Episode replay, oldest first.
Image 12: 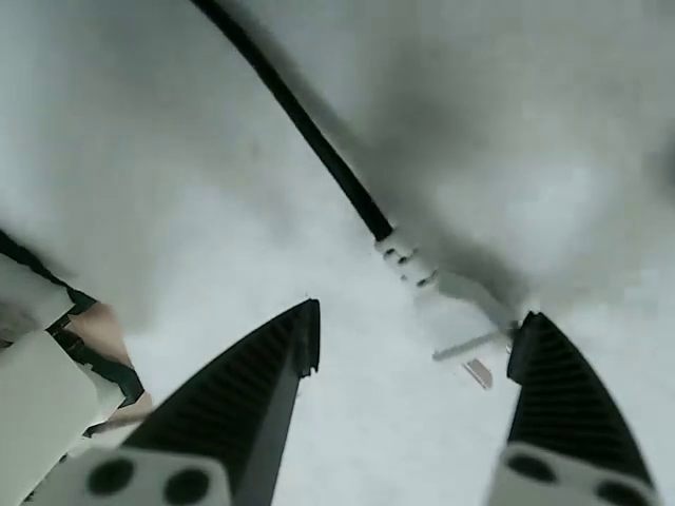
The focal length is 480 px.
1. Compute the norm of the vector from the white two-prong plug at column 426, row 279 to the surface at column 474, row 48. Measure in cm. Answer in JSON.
{"result_cm": 6}
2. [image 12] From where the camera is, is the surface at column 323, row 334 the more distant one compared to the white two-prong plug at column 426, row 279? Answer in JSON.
{"result": true}
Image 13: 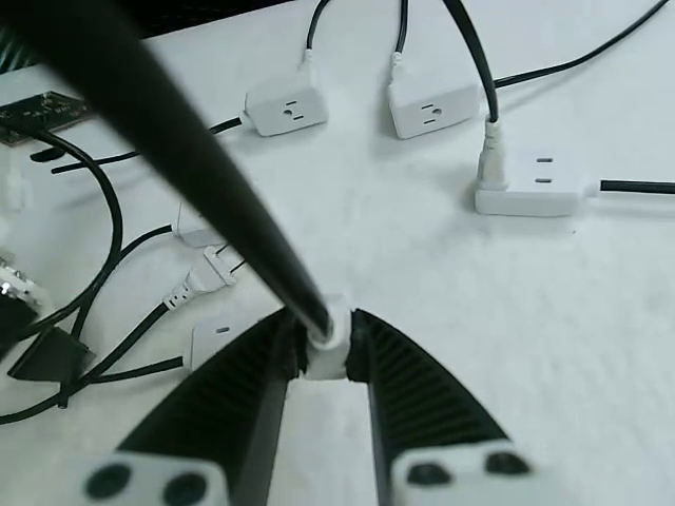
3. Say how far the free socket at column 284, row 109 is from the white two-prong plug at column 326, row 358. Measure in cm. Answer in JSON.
{"result_cm": 21}
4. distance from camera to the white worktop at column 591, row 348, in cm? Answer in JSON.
{"result_cm": 21}
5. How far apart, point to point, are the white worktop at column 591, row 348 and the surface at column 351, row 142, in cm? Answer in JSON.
{"result_cm": 17}
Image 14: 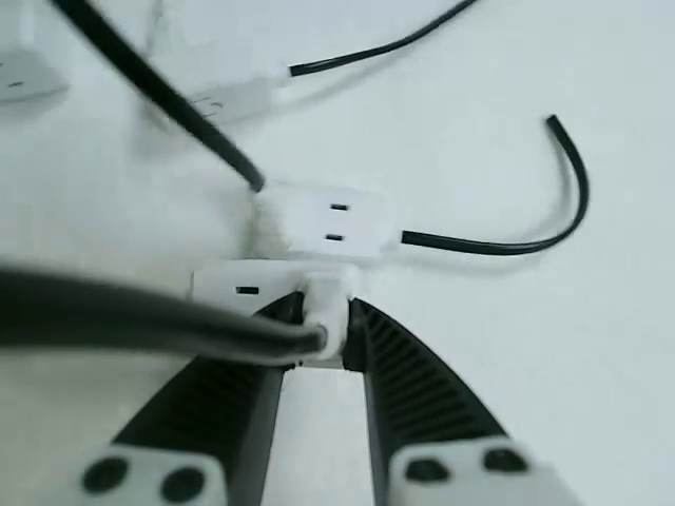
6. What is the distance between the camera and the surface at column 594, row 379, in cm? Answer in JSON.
{"result_cm": 19}
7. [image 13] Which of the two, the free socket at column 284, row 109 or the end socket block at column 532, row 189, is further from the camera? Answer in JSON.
{"result": "free socket"}
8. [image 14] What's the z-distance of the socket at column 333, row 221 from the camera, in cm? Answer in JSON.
{"result_cm": 18}
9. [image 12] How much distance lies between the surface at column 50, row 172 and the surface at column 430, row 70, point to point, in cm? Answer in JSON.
{"result_cm": 12}
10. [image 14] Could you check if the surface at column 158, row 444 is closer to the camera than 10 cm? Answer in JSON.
{"result": true}
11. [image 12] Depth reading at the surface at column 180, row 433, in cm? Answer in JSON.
{"result_cm": 8}
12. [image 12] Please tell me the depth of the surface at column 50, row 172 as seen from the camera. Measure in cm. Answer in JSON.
{"result_cm": 15}
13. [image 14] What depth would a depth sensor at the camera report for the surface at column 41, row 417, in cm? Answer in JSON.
{"result_cm": 19}
